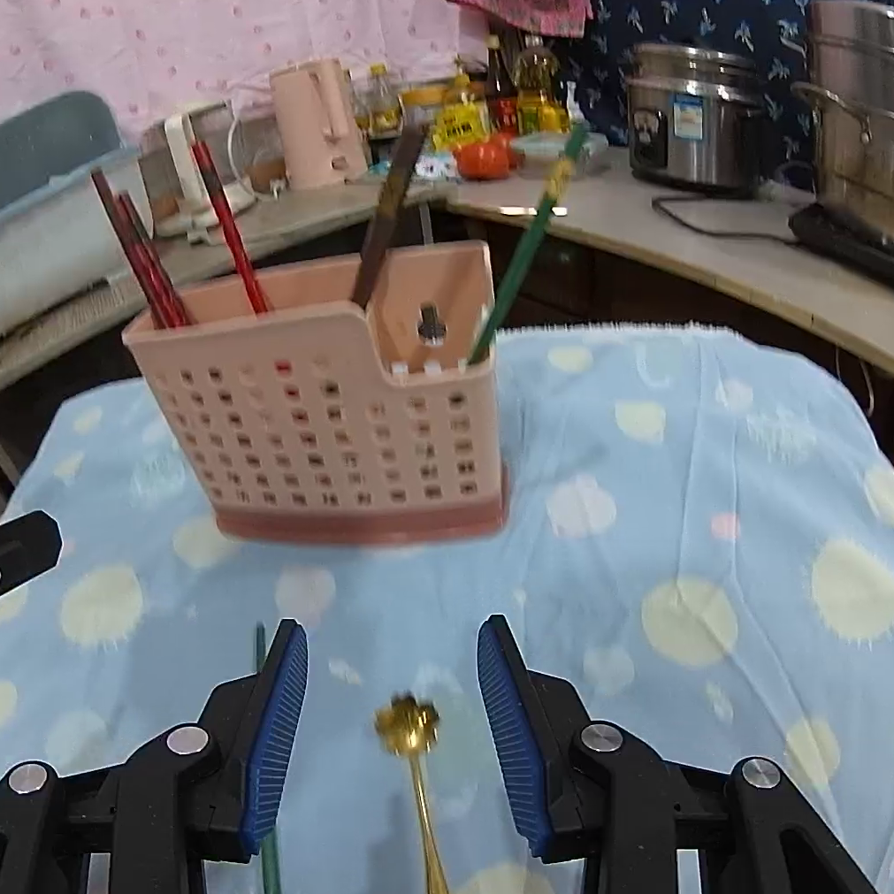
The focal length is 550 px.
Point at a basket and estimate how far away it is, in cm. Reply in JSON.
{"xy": [321, 423], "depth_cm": 26.6}
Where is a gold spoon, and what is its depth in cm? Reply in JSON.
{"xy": [404, 726], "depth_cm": 23.0}
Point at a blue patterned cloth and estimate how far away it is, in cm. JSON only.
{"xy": [714, 550], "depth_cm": 26.4}
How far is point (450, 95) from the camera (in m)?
0.861
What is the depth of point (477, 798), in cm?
20.5
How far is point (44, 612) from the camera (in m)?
0.319
